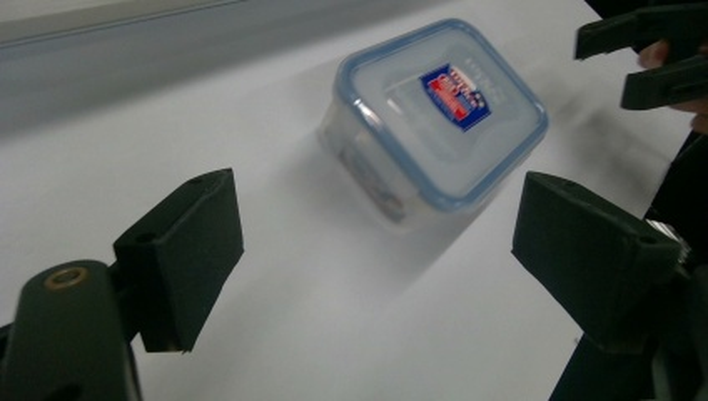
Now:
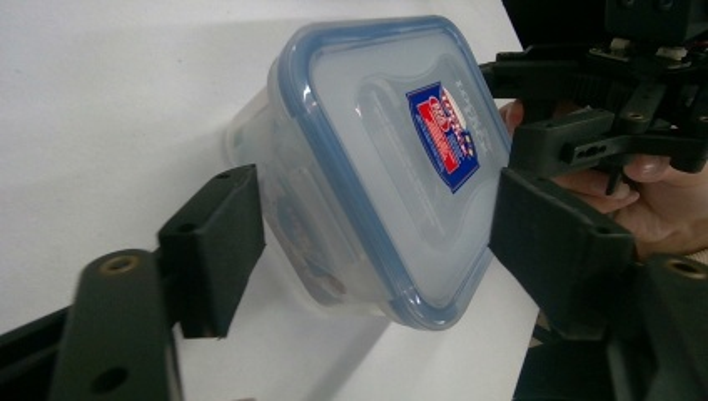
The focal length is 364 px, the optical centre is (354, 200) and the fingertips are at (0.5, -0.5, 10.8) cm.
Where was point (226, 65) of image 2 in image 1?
[313, 93]
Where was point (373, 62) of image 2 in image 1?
[393, 64]
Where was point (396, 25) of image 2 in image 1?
[409, 37]
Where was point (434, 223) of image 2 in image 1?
[448, 151]
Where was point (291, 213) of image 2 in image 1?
[361, 163]
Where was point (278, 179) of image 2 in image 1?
[349, 144]
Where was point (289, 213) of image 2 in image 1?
[360, 163]
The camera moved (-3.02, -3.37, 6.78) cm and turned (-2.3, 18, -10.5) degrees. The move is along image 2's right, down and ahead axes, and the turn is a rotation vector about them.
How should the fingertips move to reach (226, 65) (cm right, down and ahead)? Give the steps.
Match in image 1: (313, 93)
Lens distortion: small
Corrected for the turn = (313, 93) rotated by (2.3, -18, 10.5) degrees = (213, 50)
Shift in y = 50 - 65 = -15 px
Pixels from centre = 50 - 200 = -150 px
Depth = (focal length * move down - pixels from centre * move ahead) / shift = (364 * (-3.37) - (-150) * 6.78) / (-15) = (-1226.68 - (-1017)) / (-15) = -209.68 / (-15) = 14.0 cm
Right of the camera = (x - centre x) * depth / focal length = (226 - 354) * 14.0 / 364 = -4.9 cm
Down from the camera = (y - centre y) * depth / focal length = (65 - 200) * 14.0 / 364 = -5.2 cm
From the fingertips = (right, down, depth) - fingertips = (-4.9, -5.2, 14.0) - (0.5, -0.5, 10.8) = (-5.4, -4.7, 3.2) cm
Is that point where the fingertips would close? no
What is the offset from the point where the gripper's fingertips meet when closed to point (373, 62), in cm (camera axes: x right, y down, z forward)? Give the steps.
Match in image 1: (393, 64)
Lens distortion: small
Corrected for the turn = (393, 64) rotated by (2.3, -18, 10.5) degrees = (304, 45)
Shift in x = 304 - 373 = -69 px
Pixels from centre = 304 - 354 = -50 px
Depth = (focal length * move right - pixels from centre * move ahead) / shift = (364 * (-3.02) - (-50) * 6.78) / (-69) = (-1099.28 - (-339)) / (-69) = -760.28 / (-69) = 11.0 cm
Right of the camera = (x - centre x) * depth / focal length = (373 - 354) * 11.0 / 364 = 0.6 cm
Down from the camera = (y - centre y) * depth / focal length = (62 - 200) * 11.0 / 364 = -4.2 cm
From the fingertips = (right, down, depth) - fingertips = (0.6, -4.2, 11.0) - (0.5, -0.5, 10.8) = (0.1, -3.7, 0.2) cm
Is that point where the fingertips would close? no
